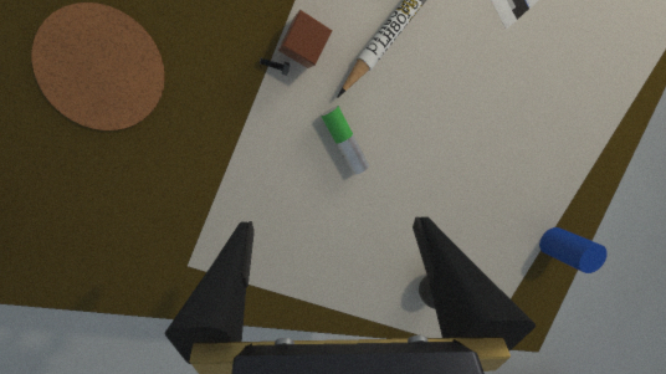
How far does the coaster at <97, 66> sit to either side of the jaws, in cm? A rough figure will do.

left by 17 centimeters

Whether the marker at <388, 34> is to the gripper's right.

yes

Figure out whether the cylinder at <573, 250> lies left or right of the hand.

right

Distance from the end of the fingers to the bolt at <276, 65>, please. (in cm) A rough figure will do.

~20 centimeters

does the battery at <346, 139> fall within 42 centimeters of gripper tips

yes

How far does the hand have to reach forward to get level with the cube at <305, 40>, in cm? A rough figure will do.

~19 centimeters

